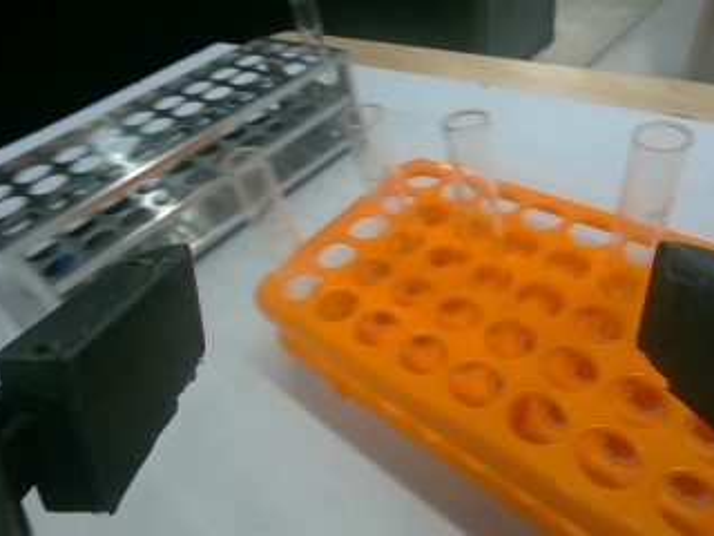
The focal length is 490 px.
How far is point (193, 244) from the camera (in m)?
0.306
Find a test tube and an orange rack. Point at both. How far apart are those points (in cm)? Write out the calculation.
Test tube: at (248, 168), depth ≈ 16.5 cm
Orange rack: at (483, 351), depth ≈ 17.2 cm
Gap across the image ≈ 10.3 cm
Depth gap = 17.2 − 16.5 = 0.7 cm
Total distance = √(gap across the image² + depth gap²) = √(10.3² + 0.7²) = 10.3 cm
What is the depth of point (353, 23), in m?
1.364
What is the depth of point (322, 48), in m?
0.337
